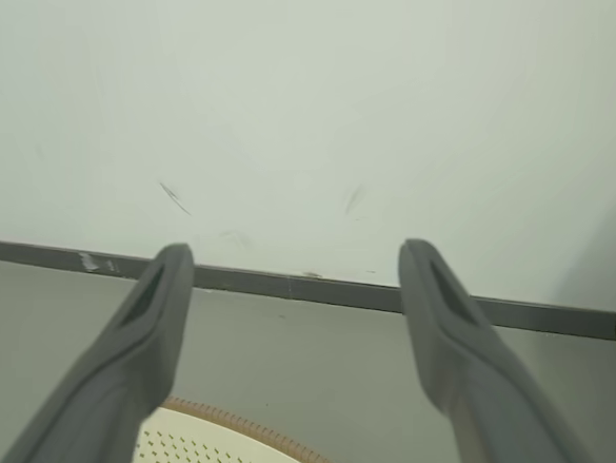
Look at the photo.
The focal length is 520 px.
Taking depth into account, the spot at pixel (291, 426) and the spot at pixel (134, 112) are forty-two centimetres apart.
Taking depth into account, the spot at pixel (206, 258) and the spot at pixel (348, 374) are twenty-six centimetres apart.
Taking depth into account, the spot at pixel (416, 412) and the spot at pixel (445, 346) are fifty-six centimetres apart.
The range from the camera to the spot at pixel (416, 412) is sixty-one centimetres.
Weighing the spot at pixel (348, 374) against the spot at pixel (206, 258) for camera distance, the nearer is the spot at pixel (348, 374).
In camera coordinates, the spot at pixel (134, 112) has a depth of sixty-three centimetres.
